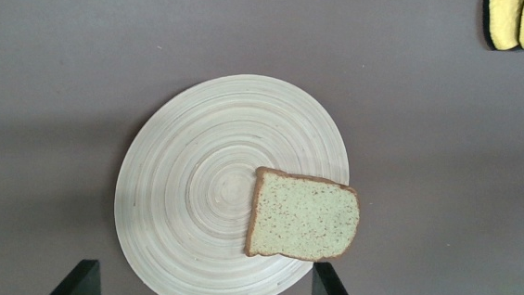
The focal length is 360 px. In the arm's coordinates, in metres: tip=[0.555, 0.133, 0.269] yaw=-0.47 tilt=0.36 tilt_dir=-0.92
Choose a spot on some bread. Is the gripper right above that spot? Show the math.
Bread: pixel (304, 217)
Spot straight below the gripper: (147, 141)
Error right in the image ~ 0.190 m
Error up in the image ~ -0.121 m
Image right, in the arm's axes = (cos(yaw), sin(yaw)) = (cos(-0.47), sin(-0.47)) = (0.892, -0.453)
Image up, in the arm's axes = (-sin(yaw), cos(yaw)) = (0.453, 0.892)
Move = error right * image right + error up * image up = 0.190 * (0.892, -0.453) + (-0.121) * (0.453, 0.892) = (0.115, -0.194) m
New position = tip + move = (0.555, 0.133) + (0.115, -0.194) = (0.670, -0.061) m
Length of the move = sqrt(0.115**2 + (-0.194)**2) = 0.226 m
Lined up (within 0.02 m)? 0.226 >= 0.02, so no
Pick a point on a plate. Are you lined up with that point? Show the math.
Plate: pixel (186, 177)
Spot straight below the gripper: (147, 141)
Error right in the image ~ 0.046 m
Error up in the image ~ -0.057 m
Image right, in the arm's axes = (cos(yaw), sin(yaw)) = (cos(-0.47), sin(-0.47)) = (0.892, -0.453)
Image up, in the arm's axes = (-sin(yaw), cos(yaw)) = (0.453, 0.892)
Move = error right * image right + error up * image up = 0.046 * (0.892, -0.453) + (-0.057) * (0.453, 0.892) = (0.015, -0.072) m
New position = tip + move = (0.555, 0.133) + (0.015, -0.072) = (0.570, 0.061) m
Length of the move = sqrt(0.015**2 + (-0.072)**2) = 0.074 m
Lined up (within 0.02 m)? 0.074 >= 0.02, so no
